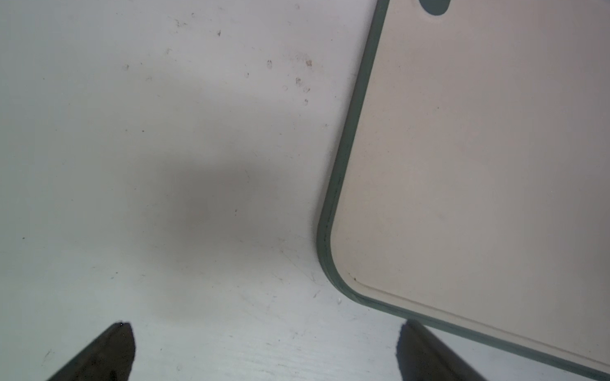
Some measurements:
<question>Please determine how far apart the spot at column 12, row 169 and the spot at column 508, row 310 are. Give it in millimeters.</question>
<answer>319 mm</answer>
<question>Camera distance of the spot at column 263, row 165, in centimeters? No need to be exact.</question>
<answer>17 cm</answer>
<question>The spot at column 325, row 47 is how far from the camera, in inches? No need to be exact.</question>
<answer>7 in</answer>
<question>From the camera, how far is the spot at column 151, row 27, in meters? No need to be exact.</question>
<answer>0.16 m</answer>
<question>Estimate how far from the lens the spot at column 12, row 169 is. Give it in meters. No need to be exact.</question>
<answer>0.13 m</answer>
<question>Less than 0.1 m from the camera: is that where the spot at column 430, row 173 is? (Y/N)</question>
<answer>N</answer>
